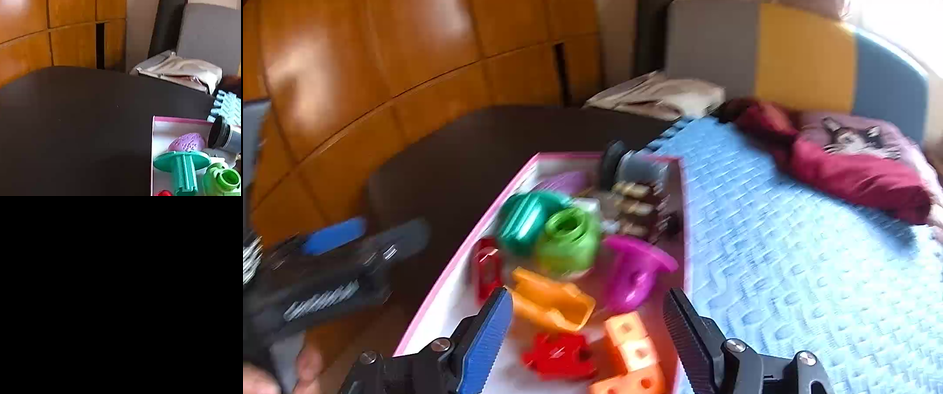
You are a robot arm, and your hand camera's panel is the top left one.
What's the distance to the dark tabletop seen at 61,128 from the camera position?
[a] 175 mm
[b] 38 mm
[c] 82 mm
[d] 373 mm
[d] 373 mm

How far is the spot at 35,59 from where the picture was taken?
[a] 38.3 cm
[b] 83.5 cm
[b] 83.5 cm

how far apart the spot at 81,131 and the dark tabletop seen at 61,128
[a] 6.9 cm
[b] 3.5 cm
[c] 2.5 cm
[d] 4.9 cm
[d] 4.9 cm

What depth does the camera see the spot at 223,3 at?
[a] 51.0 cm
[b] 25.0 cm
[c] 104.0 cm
[c] 104.0 cm

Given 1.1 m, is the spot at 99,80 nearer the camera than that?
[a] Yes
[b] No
[a] Yes

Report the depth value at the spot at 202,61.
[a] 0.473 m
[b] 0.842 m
[b] 0.842 m

